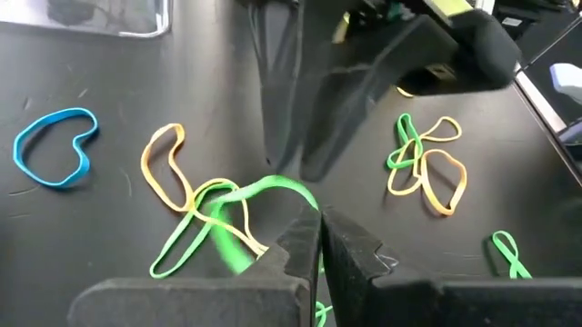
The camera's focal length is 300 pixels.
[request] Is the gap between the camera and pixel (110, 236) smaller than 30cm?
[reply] Yep
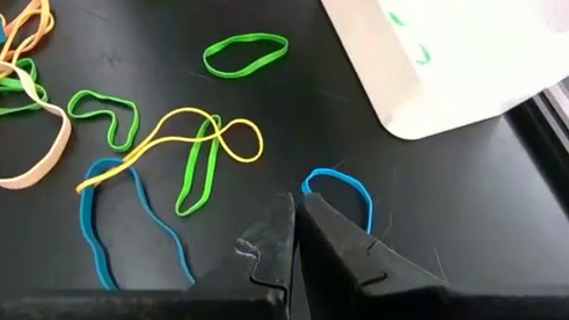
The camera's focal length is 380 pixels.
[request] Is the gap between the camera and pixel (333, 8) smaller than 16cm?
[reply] Nope
